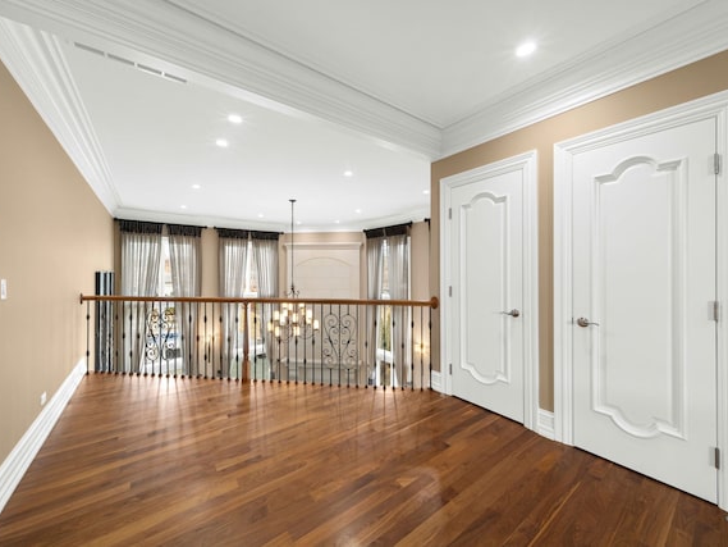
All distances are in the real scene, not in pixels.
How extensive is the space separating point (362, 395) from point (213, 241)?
5866 mm

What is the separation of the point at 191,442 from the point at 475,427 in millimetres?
2128

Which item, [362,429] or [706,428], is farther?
[362,429]

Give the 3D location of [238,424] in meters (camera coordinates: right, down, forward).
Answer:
(-1.00, 1.20, 2.66)

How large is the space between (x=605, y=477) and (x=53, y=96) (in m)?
4.58

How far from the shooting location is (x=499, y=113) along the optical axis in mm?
2759

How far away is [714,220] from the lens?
5.68ft

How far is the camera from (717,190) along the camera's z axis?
1.72 meters

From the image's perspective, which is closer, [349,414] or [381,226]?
[349,414]

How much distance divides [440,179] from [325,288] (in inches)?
219

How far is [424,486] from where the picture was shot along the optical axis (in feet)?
6.22

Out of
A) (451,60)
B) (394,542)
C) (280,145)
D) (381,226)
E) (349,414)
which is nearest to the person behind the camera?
(394,542)

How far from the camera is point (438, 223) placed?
3.37 meters

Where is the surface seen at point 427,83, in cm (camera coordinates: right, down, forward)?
(49, -144, 251)

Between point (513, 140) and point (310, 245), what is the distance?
637 centimetres

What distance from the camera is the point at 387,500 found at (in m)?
1.78

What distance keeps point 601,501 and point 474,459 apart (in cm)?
69

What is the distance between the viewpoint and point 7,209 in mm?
2034

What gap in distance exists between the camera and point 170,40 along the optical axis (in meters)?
1.86

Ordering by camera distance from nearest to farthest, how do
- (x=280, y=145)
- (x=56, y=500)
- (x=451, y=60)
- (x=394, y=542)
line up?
(x=394, y=542)
(x=56, y=500)
(x=451, y=60)
(x=280, y=145)

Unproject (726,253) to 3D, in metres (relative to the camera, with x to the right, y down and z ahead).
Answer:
(1.89, -0.11, 1.69)

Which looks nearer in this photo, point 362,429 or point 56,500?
point 56,500

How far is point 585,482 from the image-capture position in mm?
1939
